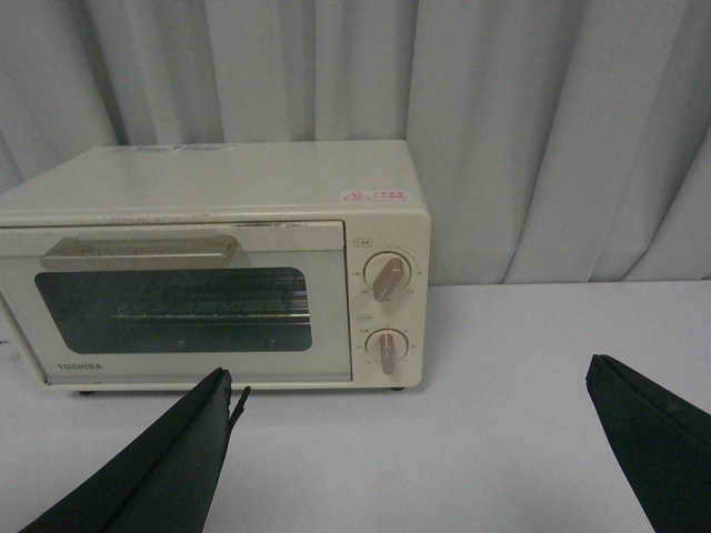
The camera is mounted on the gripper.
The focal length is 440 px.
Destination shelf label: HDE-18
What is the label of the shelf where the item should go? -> The destination shelf label is HDE-18.
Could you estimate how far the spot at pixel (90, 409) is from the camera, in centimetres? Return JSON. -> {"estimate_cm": 42.6}
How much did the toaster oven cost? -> The photo doesn't show what the toaster oven cost, so I can't tell.
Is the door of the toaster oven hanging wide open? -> No, it's closed.
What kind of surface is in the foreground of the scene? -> A plain white tabletop
